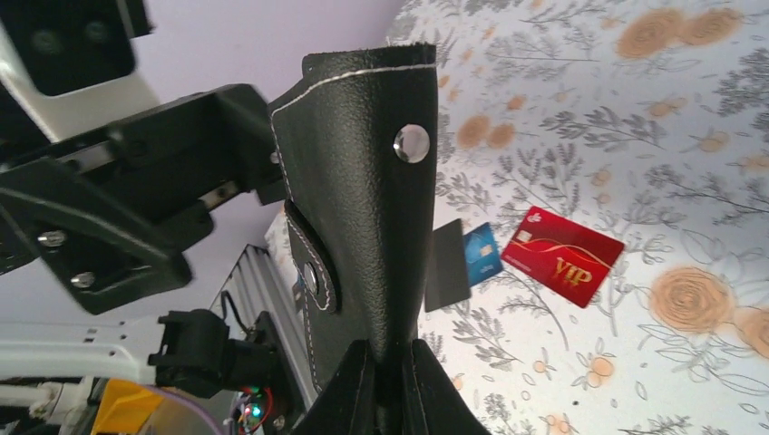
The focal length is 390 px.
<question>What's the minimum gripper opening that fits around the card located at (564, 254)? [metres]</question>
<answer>~0.053 metres</answer>
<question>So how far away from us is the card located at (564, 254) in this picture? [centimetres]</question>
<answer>~29.7 centimetres</answer>
